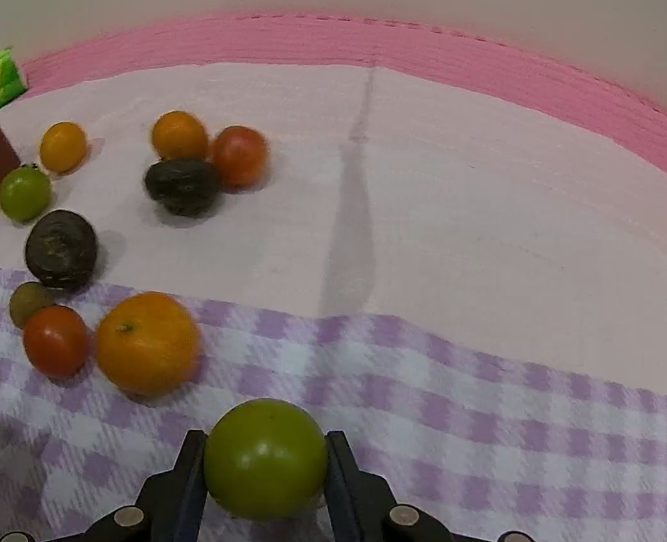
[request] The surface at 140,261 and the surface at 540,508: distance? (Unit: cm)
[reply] 21.2
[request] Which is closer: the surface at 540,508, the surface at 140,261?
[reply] surface at 540,508
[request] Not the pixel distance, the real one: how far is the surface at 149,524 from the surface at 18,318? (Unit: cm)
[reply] 13.7
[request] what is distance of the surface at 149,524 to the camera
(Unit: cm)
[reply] 6.2
